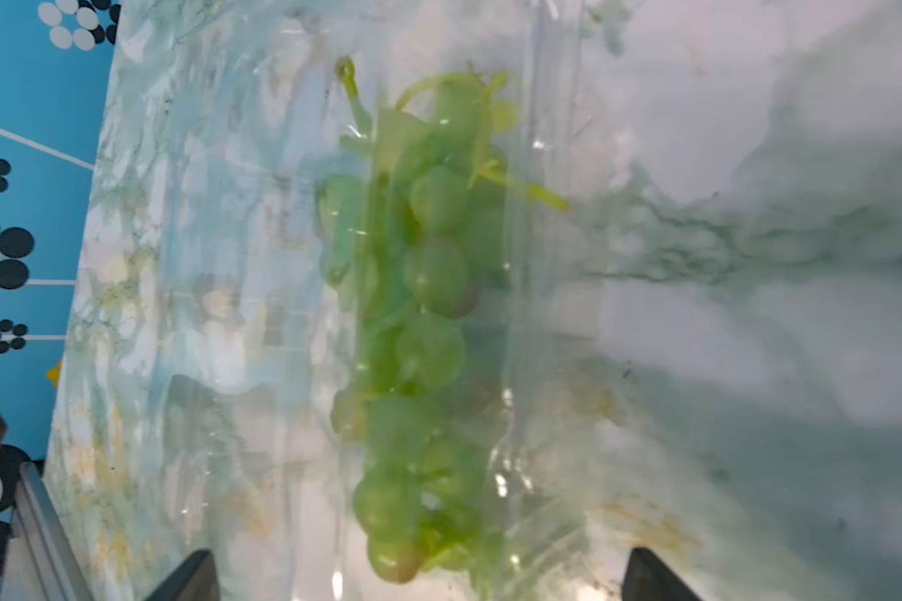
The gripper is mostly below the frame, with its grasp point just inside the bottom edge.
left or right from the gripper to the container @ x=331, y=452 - Left.
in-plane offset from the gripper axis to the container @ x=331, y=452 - Left 3.2 cm, down 5.8 cm.
